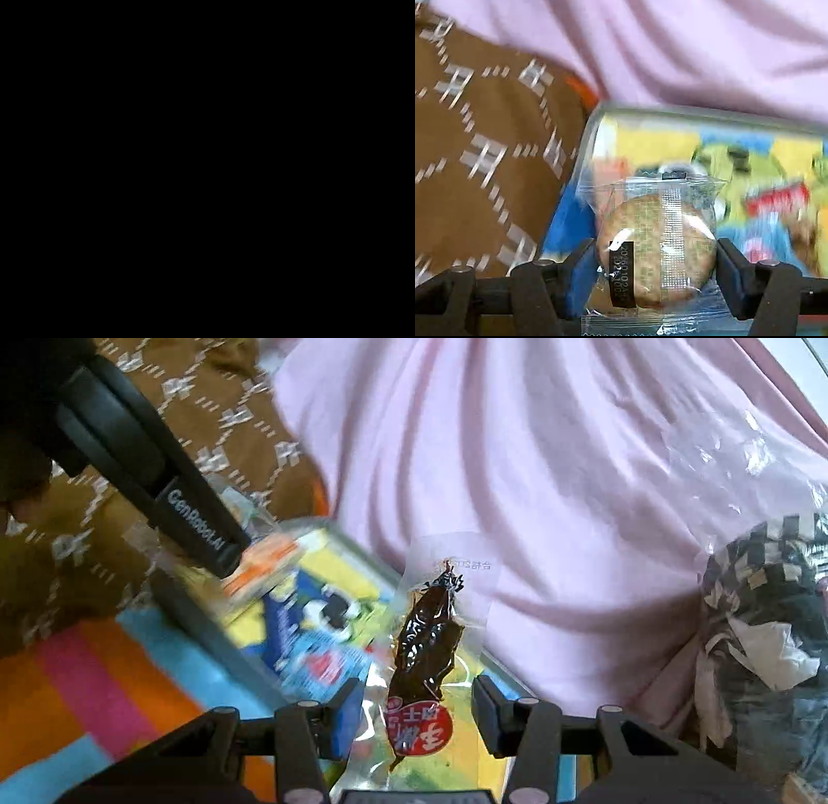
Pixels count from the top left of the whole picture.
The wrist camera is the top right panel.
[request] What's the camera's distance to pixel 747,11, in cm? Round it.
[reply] 41 centimeters
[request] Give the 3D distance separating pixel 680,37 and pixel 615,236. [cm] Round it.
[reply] 32 centimeters
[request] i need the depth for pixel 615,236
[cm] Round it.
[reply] 14 centimeters
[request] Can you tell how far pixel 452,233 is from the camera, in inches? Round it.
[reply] 8 inches
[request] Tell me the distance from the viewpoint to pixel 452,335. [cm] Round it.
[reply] 7 centimeters
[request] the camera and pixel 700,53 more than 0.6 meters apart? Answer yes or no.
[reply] No
